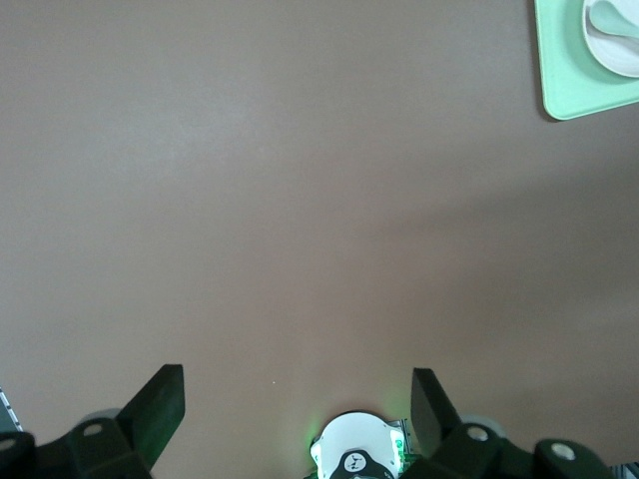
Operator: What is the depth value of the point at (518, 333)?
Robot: 71.4 centimetres
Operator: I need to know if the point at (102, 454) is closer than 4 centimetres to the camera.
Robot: no
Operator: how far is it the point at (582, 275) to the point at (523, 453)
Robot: 70.8 centimetres
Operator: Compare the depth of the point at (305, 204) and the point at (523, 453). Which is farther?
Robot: the point at (305, 204)
